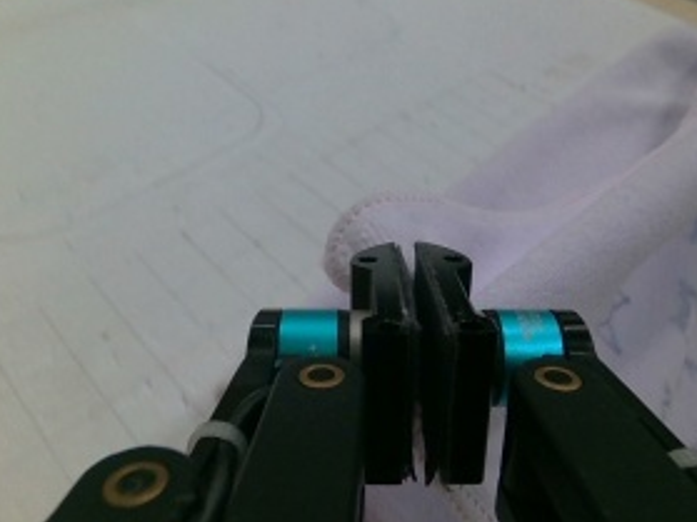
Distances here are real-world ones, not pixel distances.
point (308, 318)–point (63, 101) distance	25 cm.
camera depth of point (221, 11)	35 cm.
point (535, 488) → point (221, 11) length	36 cm.
viewer distance to point (141, 113)	27 cm.
straight-line distance point (570, 378) to point (306, 61)	29 cm.
point (63, 101) rearward offset from point (308, 318)	19 cm.
lens-to-point (570, 378) distance	7 cm.
sensor-to-point (535, 488) distance	7 cm.
